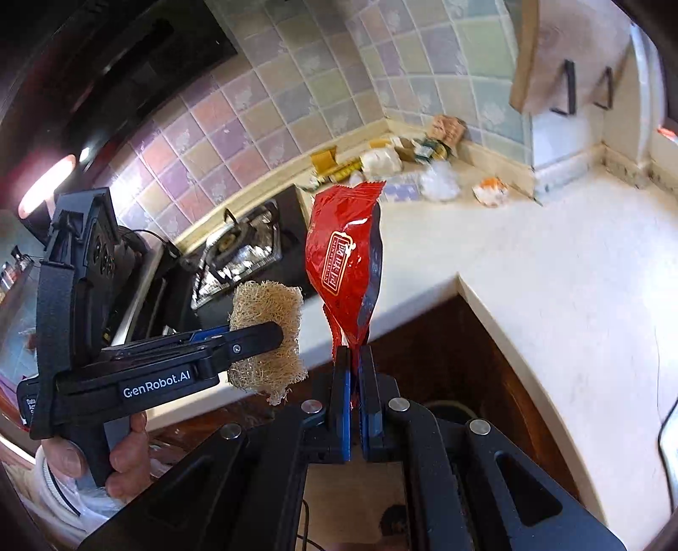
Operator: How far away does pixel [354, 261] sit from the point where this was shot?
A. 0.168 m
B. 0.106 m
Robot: B
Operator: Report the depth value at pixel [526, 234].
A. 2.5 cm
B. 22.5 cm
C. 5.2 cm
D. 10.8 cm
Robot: B
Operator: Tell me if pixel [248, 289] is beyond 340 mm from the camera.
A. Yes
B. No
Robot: B
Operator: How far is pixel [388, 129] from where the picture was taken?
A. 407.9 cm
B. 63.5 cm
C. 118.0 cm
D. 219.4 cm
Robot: B
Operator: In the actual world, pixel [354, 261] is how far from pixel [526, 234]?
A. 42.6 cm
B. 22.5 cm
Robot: B
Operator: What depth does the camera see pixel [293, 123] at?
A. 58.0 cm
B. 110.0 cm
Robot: A
